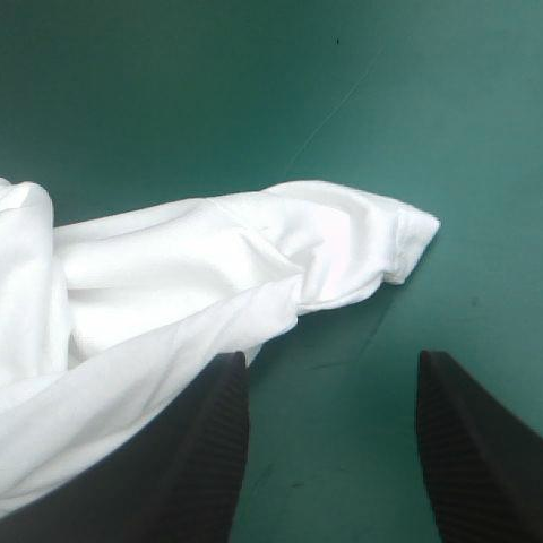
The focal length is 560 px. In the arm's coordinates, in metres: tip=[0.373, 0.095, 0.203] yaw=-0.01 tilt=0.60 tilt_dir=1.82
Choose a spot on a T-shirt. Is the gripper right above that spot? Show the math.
T-shirt: at (300, 243)
Going straight down, the gripper lands at: (369, 381)
Error right in the picture ≈ -0.025 m
Error up in the picture ≈ 0.054 m
Picture right, in the arm's axes = (cos(yaw), sin(yaw)) = (cos(-0.01), sin(-0.01)) = (1.000, -0.010)
Picture up, in the arm's axes = (-sin(yaw), cos(yaw)) = (0.010, 1.000)
Move = error right · picture right + error up · picture up = -0.025 · (1.000, -0.010) + 0.054 · (0.010, 1.000) = (-0.024, 0.054) m
Target = tip + move = (0.373, 0.095) + (-0.024, 0.054) = (0.349, 0.149) m
Distance to move = √((-0.024)² + 0.054²) = 0.059 m
Lined up (within 0.02 m)? 0.059 ≥ 0.02, so no
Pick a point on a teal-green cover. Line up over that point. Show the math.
Teal-green cover: at (525, 136)
Going straight down, the gripper lands at: (369, 381)
Error right in the picture ≈ 0.069 m
Error up in the picture ≈ 0.108 m
Picture right, in the arm's axes = (cos(yaw), sin(yaw)) = (cos(-0.01), sin(-0.01)) = (1.000, -0.010)
Picture up, in the arm's axes = (-sin(yaw), cos(yaw)) = (0.010, 1.000)
Move = error right · picture right + error up · picture up = 0.069 · (1.000, -0.010) + 0.108 · (0.010, 1.000) = (0.070, 0.107) m
Target = tip + move = (0.373, 0.095) + (0.070, 0.107) = (0.443, 0.202) m
Distance to move = √(0.070² + 0.107²) = 0.128 m
Already lined up (within 0.02 m)? 0.128 ≥ 0.02, so no
